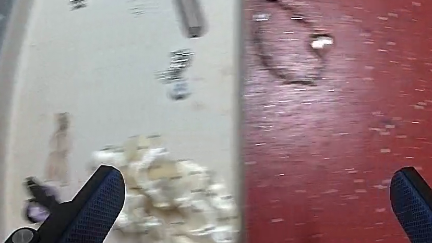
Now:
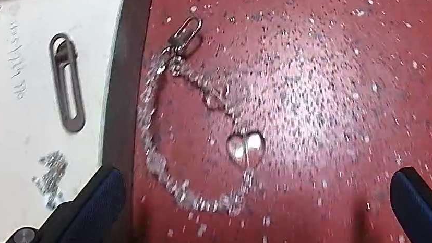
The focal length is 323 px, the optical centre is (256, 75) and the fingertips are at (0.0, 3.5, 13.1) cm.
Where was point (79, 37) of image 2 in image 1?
out of view
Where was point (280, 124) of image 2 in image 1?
[340, 31]
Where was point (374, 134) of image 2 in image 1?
[395, 41]
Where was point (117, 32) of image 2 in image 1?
out of view
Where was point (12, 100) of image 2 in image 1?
[129, 18]
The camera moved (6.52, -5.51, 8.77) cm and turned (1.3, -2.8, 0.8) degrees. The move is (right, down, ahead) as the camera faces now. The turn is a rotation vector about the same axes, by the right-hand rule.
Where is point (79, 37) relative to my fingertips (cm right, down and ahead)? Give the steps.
Match in image 1: out of view, so can't triangulate
Depth by eye ≈ 17.6 cm
Right of the camera ≈ -10.9 cm
Down from the camera ≈ -2.3 cm
Offset = (right, down, depth) − fingertips = (-10.9, -2.3, 17.6) − (0.0, 3.5, 13.1) = (-10.9, -5.8, 4.5) cm
If I closed now, would that point be between the fingertips? no
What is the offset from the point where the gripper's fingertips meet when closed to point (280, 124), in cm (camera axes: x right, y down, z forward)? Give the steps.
Match in image 1: (340, 31)
Lens distortion: small
Corrected for the turn = (340, 31) rotated by (-1.3, 2.8, -0.8) degrees = (356, 37)
Shift in y = 37 − 124 = -87 px
Pixels from centre = 37 − 75 = -38 px
Depth = (focal length × move down − pixels from centre × move ahead) / shift = (323 × (-5.51) − (-38) × 8.77) / (-87) = (-1779.73 − (-333.26)) / (-87) = -1446.47 / (-87) = 16.6 cm
Right of the camera = (x − centre x) × depth / focal length = (280 − 256) × 16.6 / 323 = 1.2 cm
Down from the camera = (y − centre y) × depth / focal length = (124 − 75) × 16.6 / 323 = 2.5 cm
Offset = (right, down, depth) − fingertips = (1.2, 2.5, 16.6) − (0.0, 3.5, 13.1) = (1.2, -1.0, 3.5) cm
If I closed now, would that point be between the fingertips? no
